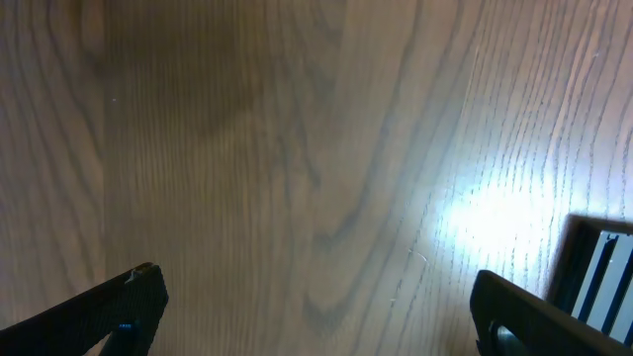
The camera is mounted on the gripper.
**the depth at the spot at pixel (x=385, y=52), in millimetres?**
The depth is 232 mm.

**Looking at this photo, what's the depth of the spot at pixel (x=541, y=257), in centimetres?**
Approximately 25.8 cm.

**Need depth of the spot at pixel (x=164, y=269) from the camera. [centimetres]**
About 27.8 cm.

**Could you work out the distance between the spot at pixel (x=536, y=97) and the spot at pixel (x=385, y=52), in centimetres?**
approx 11.6 cm

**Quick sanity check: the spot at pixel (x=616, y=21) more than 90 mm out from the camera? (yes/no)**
yes

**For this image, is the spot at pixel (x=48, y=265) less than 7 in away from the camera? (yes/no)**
no

